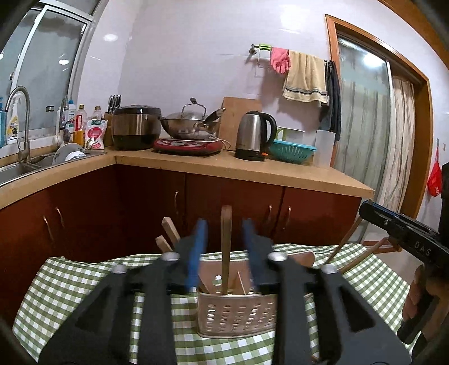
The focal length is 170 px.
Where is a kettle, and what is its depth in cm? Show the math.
Position in the image: (251, 143)
Edge pixels: (237, 132), (273, 141)
Size in pixels = √((273 − 237)² + (141 − 132)²) = 37 px
Physical size ≈ 17.2 cm
Distance = focal length × physical size / size in pixels = 170 × 17.2 / 37 = 79.0 cm
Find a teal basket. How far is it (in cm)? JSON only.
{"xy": [290, 152], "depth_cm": 83.4}
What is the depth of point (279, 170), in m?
0.647
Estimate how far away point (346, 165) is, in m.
1.281
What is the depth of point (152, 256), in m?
0.403
